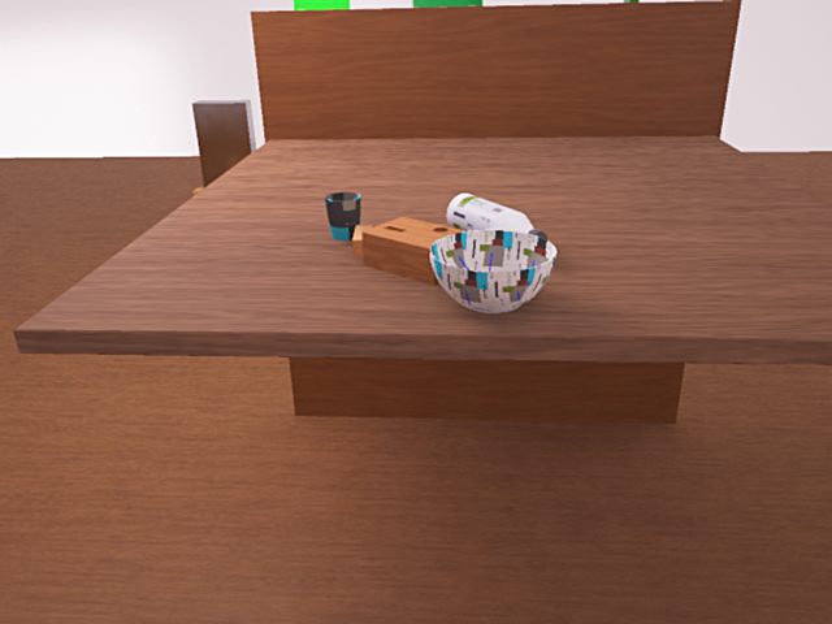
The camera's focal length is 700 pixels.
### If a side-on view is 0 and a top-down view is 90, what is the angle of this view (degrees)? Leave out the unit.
25

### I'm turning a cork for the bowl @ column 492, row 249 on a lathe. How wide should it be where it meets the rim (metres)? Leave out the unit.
0.14

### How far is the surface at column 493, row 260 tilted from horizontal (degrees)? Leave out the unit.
58

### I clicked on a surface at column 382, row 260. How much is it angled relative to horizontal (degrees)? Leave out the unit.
90

